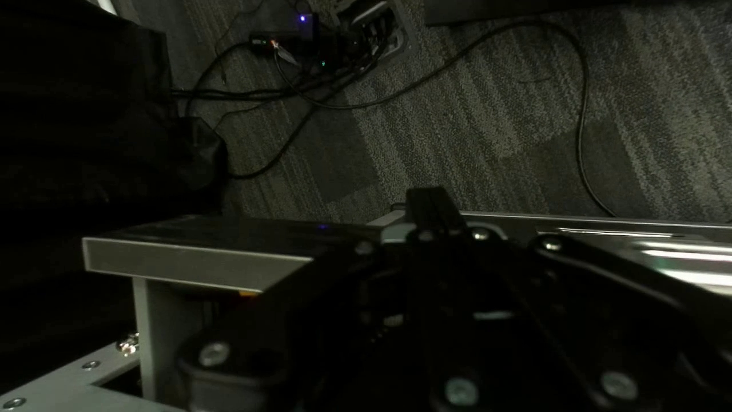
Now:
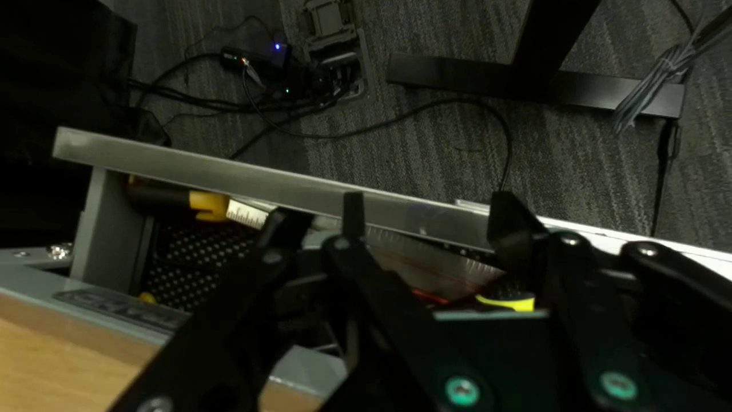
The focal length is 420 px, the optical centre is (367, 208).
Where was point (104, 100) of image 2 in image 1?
[155, 118]
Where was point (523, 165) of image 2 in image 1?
[605, 83]
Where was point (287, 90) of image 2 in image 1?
[323, 63]
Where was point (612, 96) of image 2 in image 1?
out of view
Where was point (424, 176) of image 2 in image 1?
[488, 122]
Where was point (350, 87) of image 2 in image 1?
[388, 41]
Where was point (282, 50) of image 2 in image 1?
[308, 21]
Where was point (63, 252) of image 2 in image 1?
[132, 348]
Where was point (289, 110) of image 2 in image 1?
[330, 83]
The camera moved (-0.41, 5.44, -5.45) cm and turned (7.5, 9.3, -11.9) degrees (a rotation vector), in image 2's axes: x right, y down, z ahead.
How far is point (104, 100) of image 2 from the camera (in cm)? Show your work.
Match in image 1: (155, 118)
Lens distortion: small
Corrected for the turn = (155, 118) rotated by (-7.5, -9.3, 11.9) degrees = (89, 116)
Parallax in y = 116 - 100 = 16 px
Pixels from centre = 116 - 208 = -92 px
Depth = (focal length × move down - pixels from centre × move ahead) / parallax = (420 × 5.44 - (-92) × (-5.45)) / 16 = (2284.8 - 501.4) / 16 = 1783.4 / 16 = 111.5 cm
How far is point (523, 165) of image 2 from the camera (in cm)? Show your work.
Match in image 1: (605, 83)
Lens distortion: small
Corrected for the turn = (605, 83) rotated by (-7.5, -9.3, 11.9) degrees = (531, 187)
Parallax in y = 187 - 165 = 22 px
Pixels from centre = 187 - 208 = -21 px
Depth = (focal length × move down - pixels from centre × move ahead) / parallax = (420 × 5.44 - (-21) × (-5.45)) / 22 = (2284.8 - 114.45) / 22 = 2170.35 / 22 = 98.7 cm
